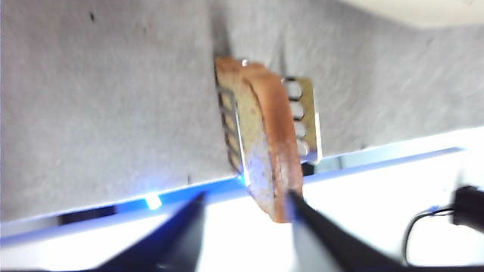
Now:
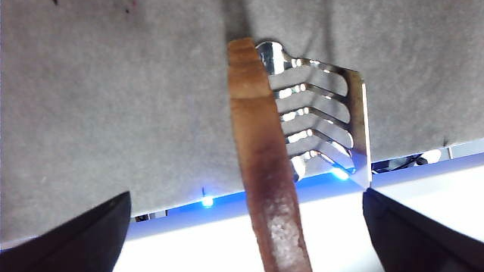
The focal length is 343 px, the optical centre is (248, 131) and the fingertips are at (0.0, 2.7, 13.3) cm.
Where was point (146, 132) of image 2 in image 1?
[149, 125]
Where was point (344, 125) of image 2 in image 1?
[298, 119]
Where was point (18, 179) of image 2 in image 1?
[36, 160]
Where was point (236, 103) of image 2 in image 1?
[251, 76]
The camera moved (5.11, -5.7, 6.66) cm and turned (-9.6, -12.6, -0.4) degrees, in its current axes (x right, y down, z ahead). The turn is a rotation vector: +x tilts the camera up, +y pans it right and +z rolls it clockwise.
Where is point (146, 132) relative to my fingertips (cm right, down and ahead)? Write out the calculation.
Same point in image 1: (149, 125)
Lens distortion: small
Corrected for the turn = (149, 125) rotated by (9.6, 12.6, 0.4) degrees = (226, 67)
Disparity in x = 226 - 146 = 80 px
Pixels from centre = 226 - 248 = -22 px
Depth = (focal length × move right - pixels from centre × move ahead) / disparity = (343 × 5.11 - (-22) × 6.66) / 80 = (1752.73 - (-146.52)) / 80 = 1899.25 / 80 = 23.7 cm
Right of the camera = (x - centre x) × depth / focal length = (146 - 248) × 23.7 / 343 = -7.0 cm
Down from the camera = (y - centre y) × depth / focal length = (132 - 131) × 23.7 / 343 = 0.1 cm
From the fingertips = (right, down, depth) - fingertips = (-7.0, 0.1, 23.7) - (0.0, 2.7, 13.3) = (-7.0, -2.6, 10.4) cm
If I closed now, would that point be between the fingertips? no
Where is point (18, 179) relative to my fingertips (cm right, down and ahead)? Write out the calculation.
Same point in image 1: (36, 160)
Lens distortion: small
Corrected for the turn = (36, 160) rotated by (9.6, 12.6, 0.4) degrees = (129, 101)
Disparity in x = 129 - 18 = 111 px
Pixels from centre = 129 - 248 = -119 px
Depth = (focal length × move right - pixels from centre × move ahead) / disparity = (343 × 5.11 - (-119) × 6.66) / 111 = (1752.73 - (-792.54)) / 111 = 2545.27 / 111 = 22.9 cm
Right of the camera ≈ -15.2 cm
Down from the camera ≈ 3.2 cm
From the fingertips = (right, down, depth) - fingertips = (-15.2, 3.2, 22.9) - (0.0, 2.7, 13.3) = (-15.2, 0.5, 9.6) cm
If I closed now, would that point be between the fingertips? no
